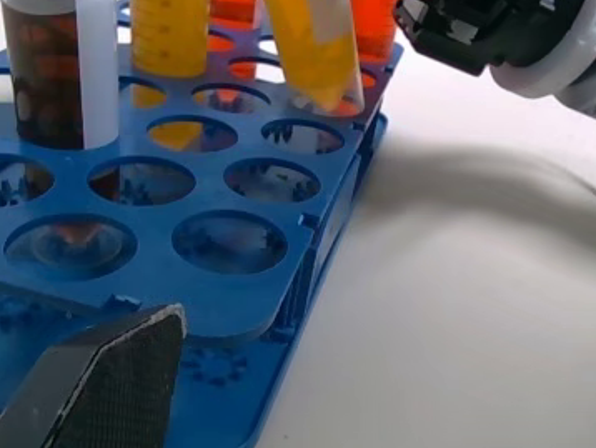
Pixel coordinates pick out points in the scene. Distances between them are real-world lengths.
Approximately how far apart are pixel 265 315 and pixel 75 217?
0.06 meters

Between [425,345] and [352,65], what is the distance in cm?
10.3

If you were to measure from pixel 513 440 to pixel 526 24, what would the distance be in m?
0.13

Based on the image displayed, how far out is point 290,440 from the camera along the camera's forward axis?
170mm

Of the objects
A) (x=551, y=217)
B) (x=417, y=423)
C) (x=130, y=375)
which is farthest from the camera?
(x=551, y=217)

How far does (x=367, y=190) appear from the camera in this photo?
0.963ft

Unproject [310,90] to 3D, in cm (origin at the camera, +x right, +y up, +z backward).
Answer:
(0.5, 4.8, -24.1)

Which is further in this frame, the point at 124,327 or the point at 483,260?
the point at 483,260

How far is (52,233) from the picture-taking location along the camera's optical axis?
17.5 centimetres

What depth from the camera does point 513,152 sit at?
0.35 metres

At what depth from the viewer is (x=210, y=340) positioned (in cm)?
13.7

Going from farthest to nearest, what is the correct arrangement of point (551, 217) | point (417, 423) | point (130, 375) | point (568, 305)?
1. point (551, 217)
2. point (568, 305)
3. point (417, 423)
4. point (130, 375)

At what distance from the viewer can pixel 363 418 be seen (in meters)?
0.18

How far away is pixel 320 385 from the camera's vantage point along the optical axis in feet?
0.62

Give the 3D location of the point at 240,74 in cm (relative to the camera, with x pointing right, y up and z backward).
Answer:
(-2.2, 6.0, -27.3)

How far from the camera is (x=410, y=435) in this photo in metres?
0.17

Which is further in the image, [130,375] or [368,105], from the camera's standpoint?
[368,105]

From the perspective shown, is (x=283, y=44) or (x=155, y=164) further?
(x=283, y=44)

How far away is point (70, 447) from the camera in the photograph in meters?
0.07

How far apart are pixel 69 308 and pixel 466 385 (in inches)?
4.57

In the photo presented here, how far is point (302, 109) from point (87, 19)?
85 millimetres

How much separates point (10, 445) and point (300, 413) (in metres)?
0.12

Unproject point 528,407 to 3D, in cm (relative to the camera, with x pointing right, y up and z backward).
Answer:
(6.9, -5.5, -18.9)
